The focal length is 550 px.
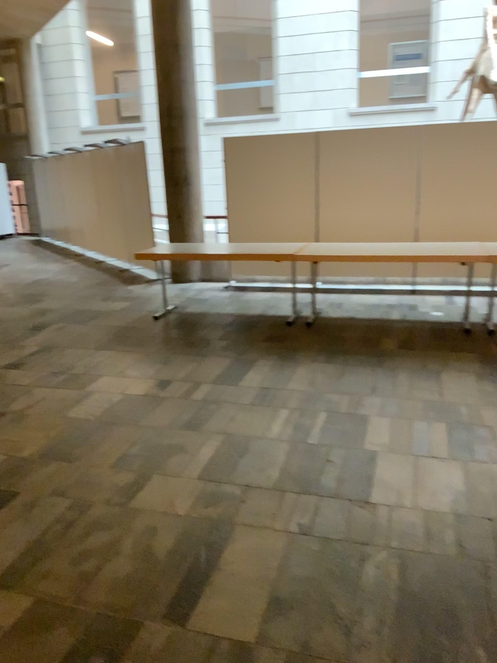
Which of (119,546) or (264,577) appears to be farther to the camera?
(119,546)

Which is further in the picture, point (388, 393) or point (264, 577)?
point (388, 393)

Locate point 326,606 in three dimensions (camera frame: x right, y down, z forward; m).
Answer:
(0.27, 0.99, 1.98)

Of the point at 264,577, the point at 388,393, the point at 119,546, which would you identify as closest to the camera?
the point at 264,577

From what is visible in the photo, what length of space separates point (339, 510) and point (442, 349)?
2.53 meters

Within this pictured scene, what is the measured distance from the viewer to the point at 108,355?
4.79m

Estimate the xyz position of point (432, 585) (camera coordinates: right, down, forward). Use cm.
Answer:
(68, 95, 206)

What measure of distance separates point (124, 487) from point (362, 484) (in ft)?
3.89

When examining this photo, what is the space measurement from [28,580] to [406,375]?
2.88 meters

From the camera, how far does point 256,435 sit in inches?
130

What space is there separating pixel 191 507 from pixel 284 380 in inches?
66.9

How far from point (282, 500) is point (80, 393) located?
197cm

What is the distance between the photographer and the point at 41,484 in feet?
9.29

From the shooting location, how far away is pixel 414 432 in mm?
3232

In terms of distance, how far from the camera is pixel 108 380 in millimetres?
4227

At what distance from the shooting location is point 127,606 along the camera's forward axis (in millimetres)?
2020

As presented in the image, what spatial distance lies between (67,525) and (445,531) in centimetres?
166

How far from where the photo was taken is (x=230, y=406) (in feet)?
12.2

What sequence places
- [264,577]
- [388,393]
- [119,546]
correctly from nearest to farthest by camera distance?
[264,577]
[119,546]
[388,393]

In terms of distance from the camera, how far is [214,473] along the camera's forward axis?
2879 mm

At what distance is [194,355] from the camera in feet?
15.6

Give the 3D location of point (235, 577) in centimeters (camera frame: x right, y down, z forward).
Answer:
(-5, 95, 213)
